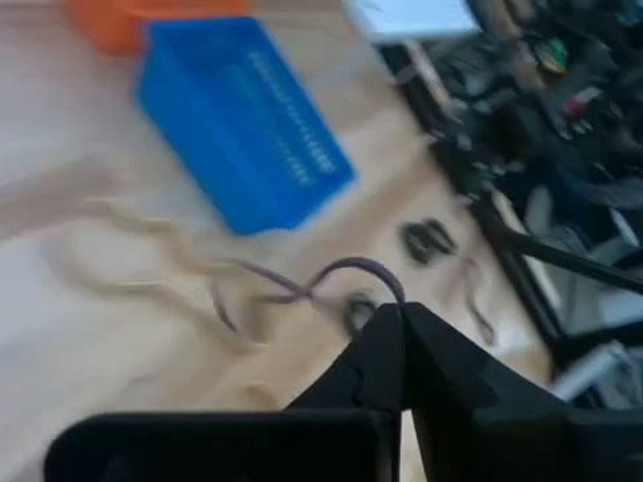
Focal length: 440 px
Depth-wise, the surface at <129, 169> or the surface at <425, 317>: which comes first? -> The surface at <425, 317>
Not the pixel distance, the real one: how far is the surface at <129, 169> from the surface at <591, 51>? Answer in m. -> ~0.747 metres
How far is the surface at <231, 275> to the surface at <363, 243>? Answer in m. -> ~0.166 metres
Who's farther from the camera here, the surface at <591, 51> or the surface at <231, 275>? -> The surface at <591, 51>
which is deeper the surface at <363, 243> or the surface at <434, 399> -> The surface at <363, 243>
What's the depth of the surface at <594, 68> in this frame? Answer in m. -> ~0.680 metres
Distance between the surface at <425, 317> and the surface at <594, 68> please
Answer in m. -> ~0.791 metres
